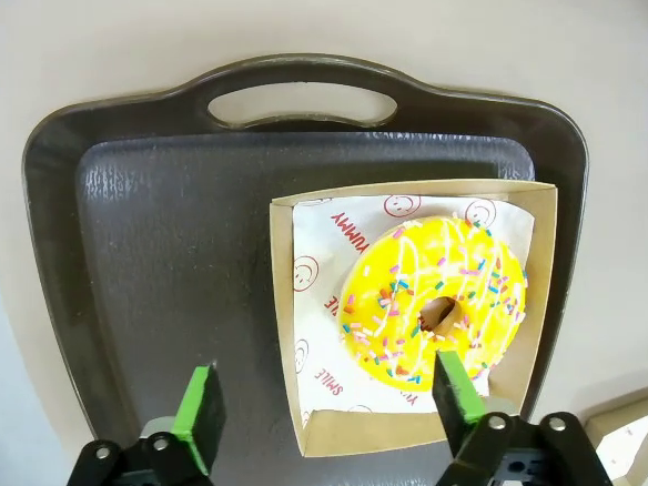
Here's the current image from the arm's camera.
Compute the depth of point <286, 212> in camera coordinates. Measure in inches. 7.0
camera to point <411, 260> distance pls
Measure in inches. 6.6
Depth of point <361, 297> from the viewer (inches)? 6.9
How far into the scene is point <150, 36>, counting from the camera (inches)? 6.7
Find the real distance, not the image one, between point <385, 39> and point <361, 297>. Measure in inches. 4.9
Calculate the distance from point <150, 36> to point <286, 212>. Measure in inches. 4.5
How far back from the lens is point <71, 29> (inches)? 6.5
